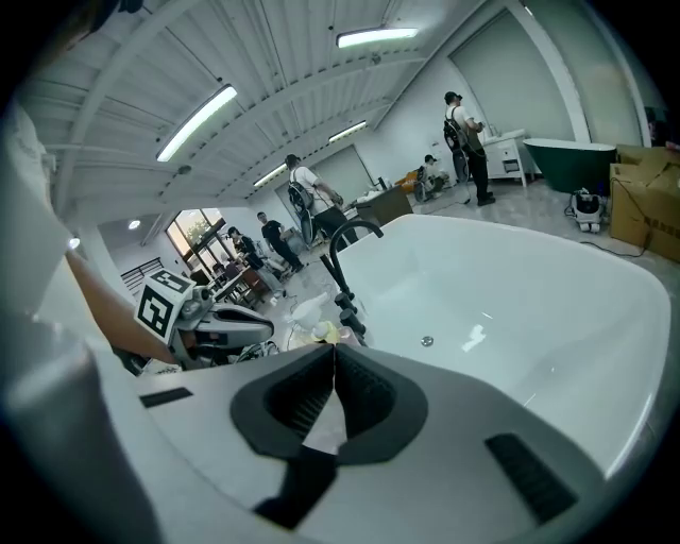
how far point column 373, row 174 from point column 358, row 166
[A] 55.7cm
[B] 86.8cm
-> A
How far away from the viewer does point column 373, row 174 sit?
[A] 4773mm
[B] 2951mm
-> A
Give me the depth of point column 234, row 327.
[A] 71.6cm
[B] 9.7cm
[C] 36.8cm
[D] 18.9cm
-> D
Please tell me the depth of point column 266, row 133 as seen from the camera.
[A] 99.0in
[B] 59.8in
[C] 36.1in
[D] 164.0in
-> A
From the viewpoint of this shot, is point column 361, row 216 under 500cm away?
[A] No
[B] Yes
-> B
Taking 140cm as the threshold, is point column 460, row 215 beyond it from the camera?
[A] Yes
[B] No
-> A
